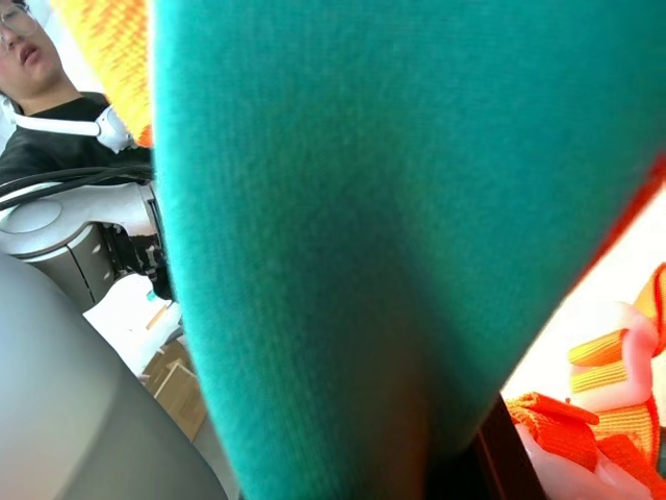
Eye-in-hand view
Q1. Which is the more faraway one, the point at [395, 329] or the point at [53, 298]?
A1. The point at [53, 298] is the more distant one.

Q2. distance from camera to the point at [70, 221]?
A2. The camera is 25.7 centimeters from the point at [70, 221].

Q3. Is the point at [335, 422] more remote from the camera than the point at [29, 196]?
A3. no

Q4. Find the depth of the point at [418, 214].
A4. Roughly 5.2 centimeters from the viewpoint.

